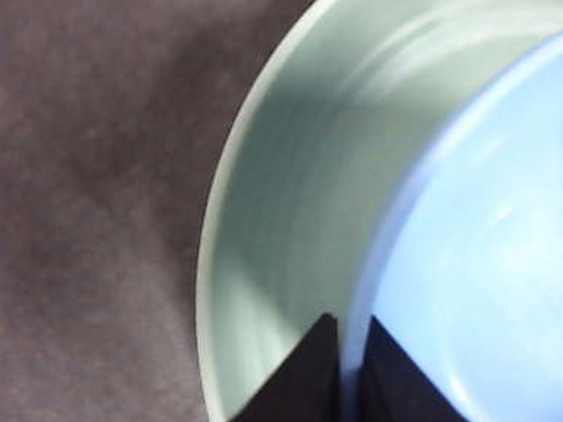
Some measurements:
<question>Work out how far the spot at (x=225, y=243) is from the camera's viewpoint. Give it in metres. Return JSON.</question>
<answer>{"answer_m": 0.152}</answer>
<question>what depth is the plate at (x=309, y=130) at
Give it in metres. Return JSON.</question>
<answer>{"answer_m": 0.163}</answer>
